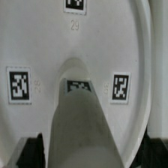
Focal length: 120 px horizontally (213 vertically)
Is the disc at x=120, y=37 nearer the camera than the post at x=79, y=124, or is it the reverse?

the post

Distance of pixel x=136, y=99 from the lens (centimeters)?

16.2 centimeters

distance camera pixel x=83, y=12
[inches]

5.2 inches

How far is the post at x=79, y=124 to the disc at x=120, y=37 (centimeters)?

10.5 centimeters

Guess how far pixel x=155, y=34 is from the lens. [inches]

5.4 inches

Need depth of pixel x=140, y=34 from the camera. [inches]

5.7 inches

